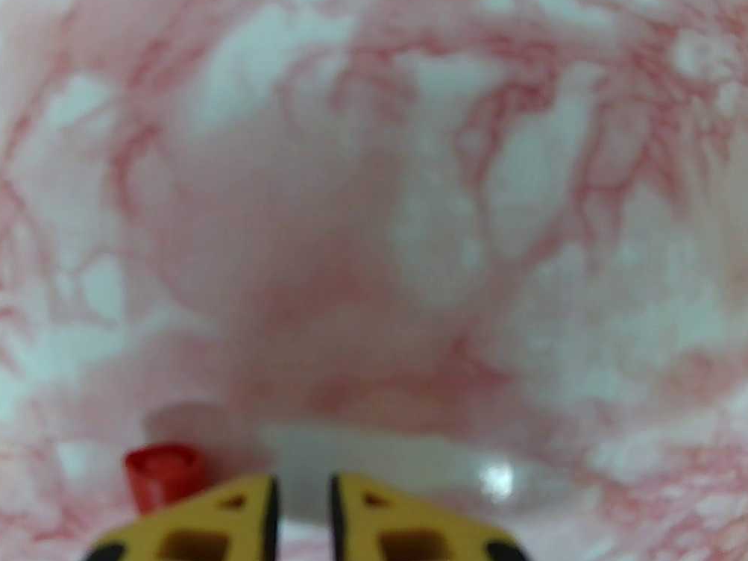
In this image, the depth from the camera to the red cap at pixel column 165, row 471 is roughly 9 centimetres.
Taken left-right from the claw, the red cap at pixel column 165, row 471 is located 3 centimetres to the left.
